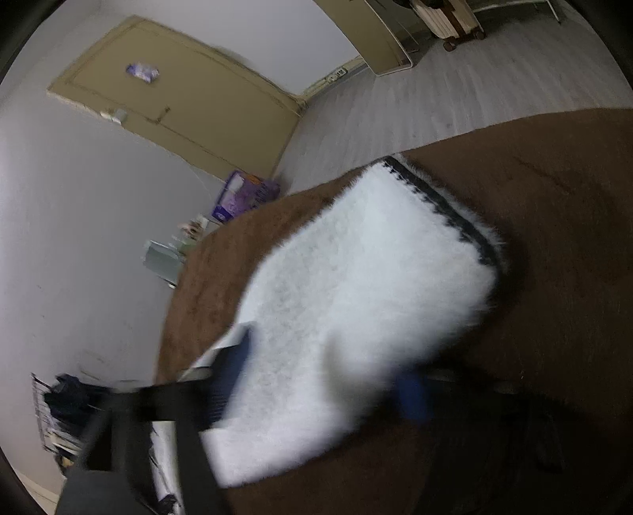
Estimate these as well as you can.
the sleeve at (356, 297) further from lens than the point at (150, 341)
no
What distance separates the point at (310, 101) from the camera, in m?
1.829
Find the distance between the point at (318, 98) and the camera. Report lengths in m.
1.759
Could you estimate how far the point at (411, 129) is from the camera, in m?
0.789
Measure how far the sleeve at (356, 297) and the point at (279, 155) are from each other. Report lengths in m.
1.854
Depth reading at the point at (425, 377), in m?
0.076
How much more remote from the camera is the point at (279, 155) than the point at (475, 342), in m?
1.658
